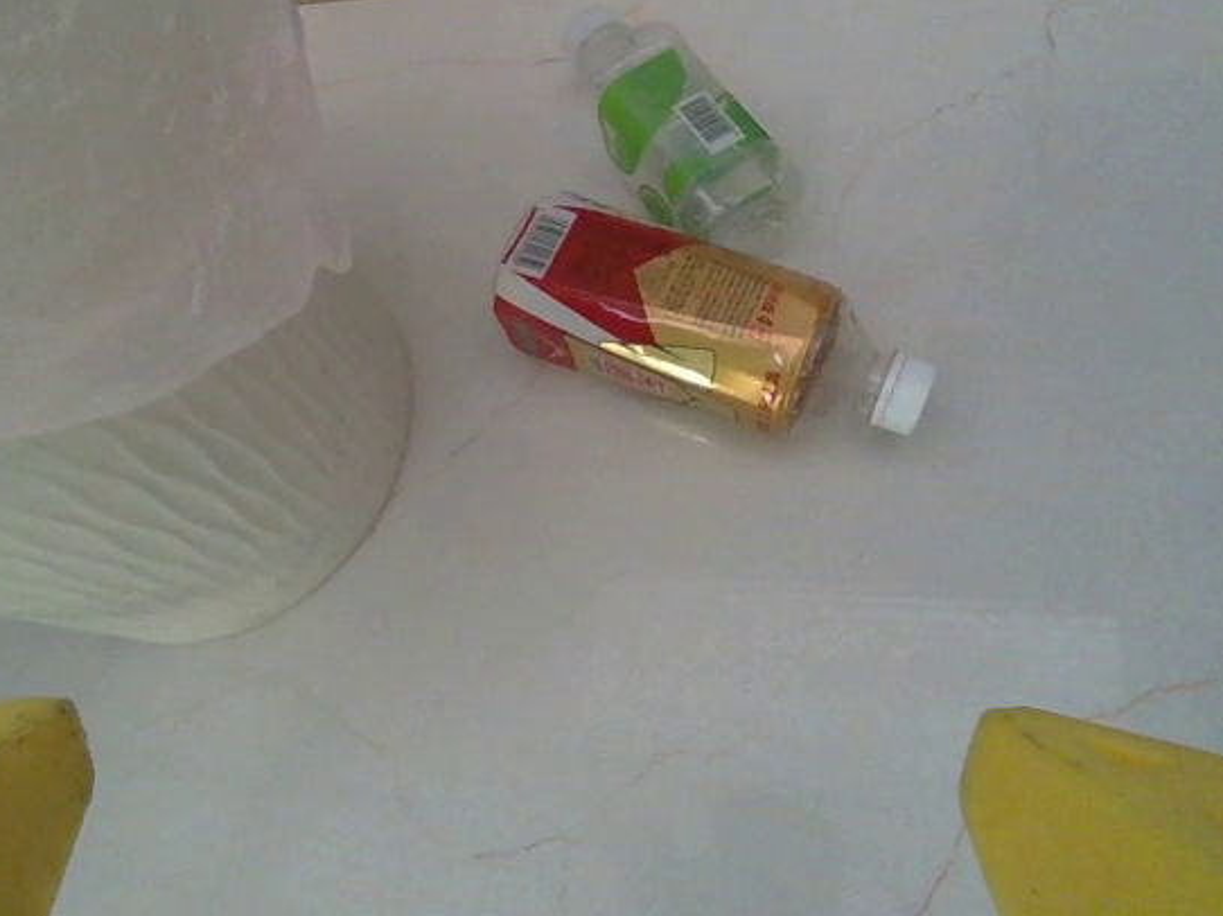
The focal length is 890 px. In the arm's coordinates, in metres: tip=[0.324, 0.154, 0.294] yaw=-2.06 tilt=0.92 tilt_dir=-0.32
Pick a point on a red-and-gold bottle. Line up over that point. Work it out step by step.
Red-and-gold bottle: pixel (675, 316)
Where the gripper would land: (682, 812)
Gap right in the picture ≈ 0.014 m
Gap up in the picture ≈ 0.180 m
Picture right, in the arm's axes = (cos(yaw), sin(yaw)) = (cos(-2.06), sin(-2.06)) = (-0.470, -0.883)
Picture up, in the arm's axes = (-sin(yaw), cos(yaw)) = (0.883, -0.470)
Move = gap right × picture right + gap up × picture up = 0.014 × (-0.470, -0.883) + 0.180 × (0.883, -0.470) = (0.152, -0.097) m
Goal = tip + move = (0.324, 0.154) + (0.152, -0.097) = (0.476, 0.057) m
Length of the move = √(0.152² + (-0.097)²) = 0.180 m
Lined up already (within 0.02 m)? 0.180 ≥ 0.02, so no
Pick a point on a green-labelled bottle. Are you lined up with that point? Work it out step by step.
Green-labelled bottle: pixel (680, 125)
Where the gripper would land: (682, 812)
Gap right in the picture ≈ 0.025 m
Gap up in the picture ≈ 0.282 m
Picture right, in the arm's axes = (cos(yaw), sin(yaw)) = (cos(-2.06), sin(-2.06)) = (-0.470, -0.883)
Picture up, in the arm's axes = (-sin(yaw), cos(yaw)) = (0.883, -0.470)
Move = gap right × picture right + gap up × picture up = 0.025 × (-0.470, -0.883) + 0.282 × (0.883, -0.470) = (0.237, -0.155) m
Goal = tip + move = (0.324, 0.154) + (0.237, -0.155) = (0.561, -0.001) m
Length of the move = √(0.237² + (-0.155)²) = 0.283 m
Lined up (within 0.02 m)? 0.283 ≥ 0.02, so no
